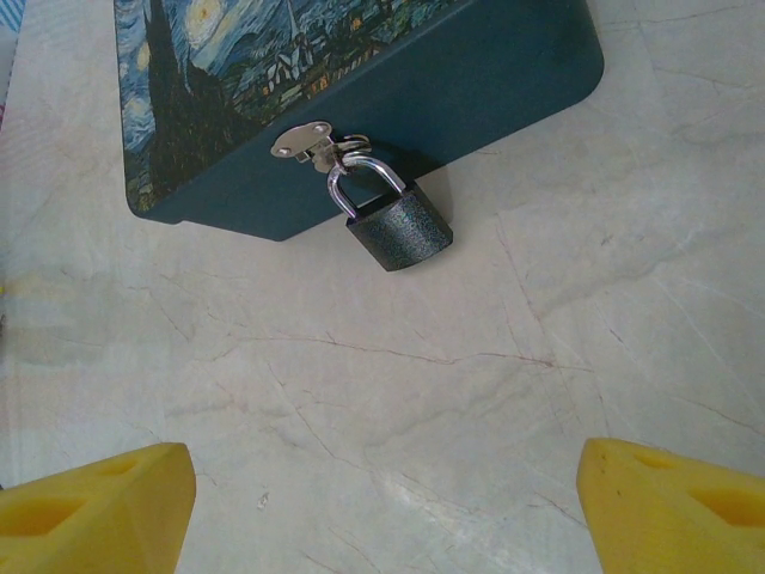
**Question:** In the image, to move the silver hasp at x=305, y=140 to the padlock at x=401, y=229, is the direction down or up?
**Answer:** down

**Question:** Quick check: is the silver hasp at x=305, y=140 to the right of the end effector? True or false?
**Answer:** false

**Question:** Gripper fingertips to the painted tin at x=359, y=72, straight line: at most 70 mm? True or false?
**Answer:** false

